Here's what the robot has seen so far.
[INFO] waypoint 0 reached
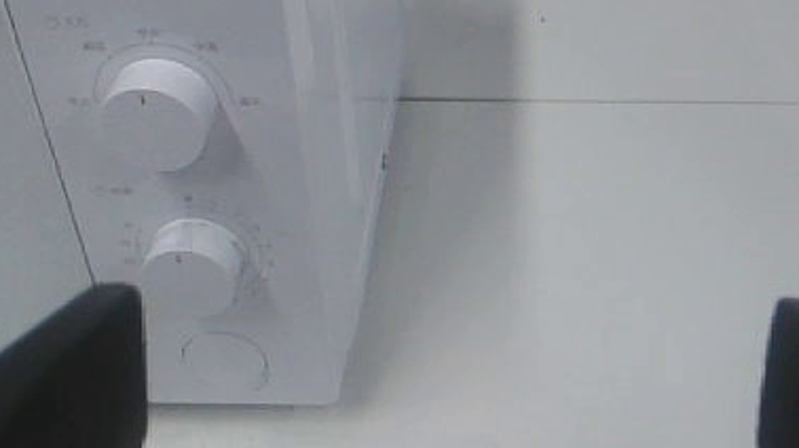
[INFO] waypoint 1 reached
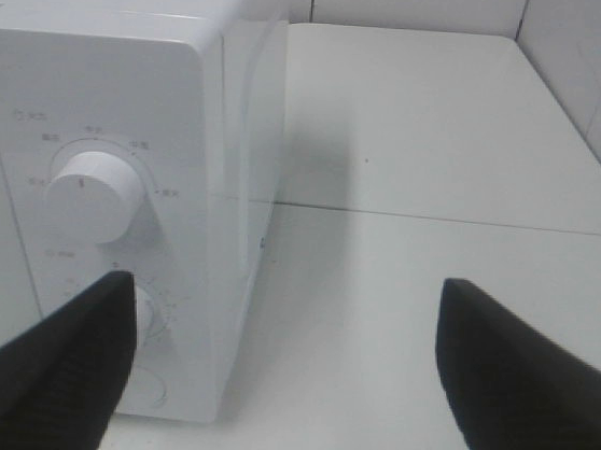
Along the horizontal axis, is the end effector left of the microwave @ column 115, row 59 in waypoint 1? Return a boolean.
false
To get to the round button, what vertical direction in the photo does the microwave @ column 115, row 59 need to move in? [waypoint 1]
down
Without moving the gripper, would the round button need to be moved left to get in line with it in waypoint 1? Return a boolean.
false
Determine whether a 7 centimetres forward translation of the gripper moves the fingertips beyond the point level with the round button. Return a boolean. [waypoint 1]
false
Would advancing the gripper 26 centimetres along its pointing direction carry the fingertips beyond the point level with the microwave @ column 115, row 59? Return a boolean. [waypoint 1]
true
